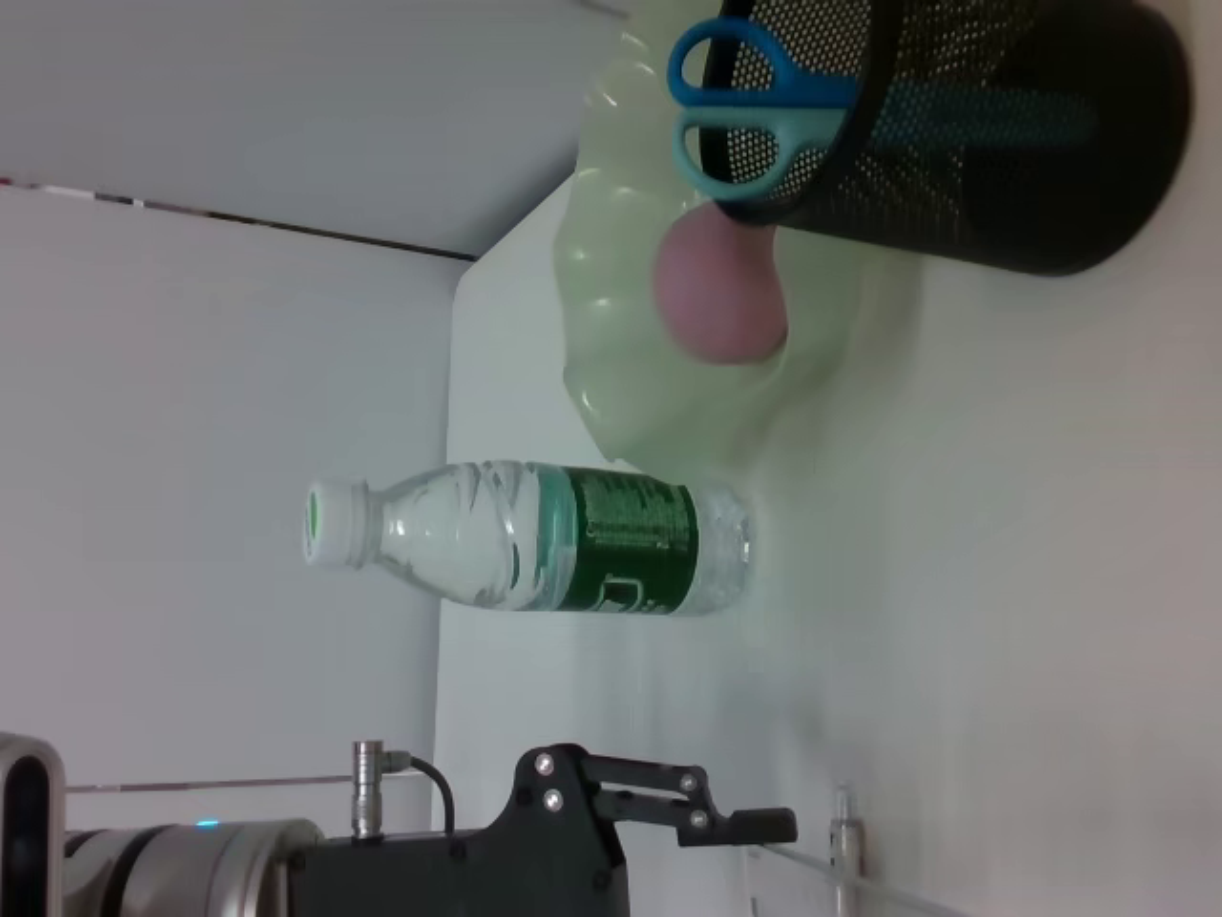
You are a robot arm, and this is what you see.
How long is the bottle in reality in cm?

17.8 centimetres, roughly.

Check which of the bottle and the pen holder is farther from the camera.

The bottle, by depth.

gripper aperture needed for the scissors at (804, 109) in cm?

My estimate is 4.3 centimetres.

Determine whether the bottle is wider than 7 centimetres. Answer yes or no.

no

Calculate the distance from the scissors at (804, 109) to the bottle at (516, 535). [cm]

About 19.6 centimetres.

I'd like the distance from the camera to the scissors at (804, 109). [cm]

It's roughly 31.6 centimetres from the lens.

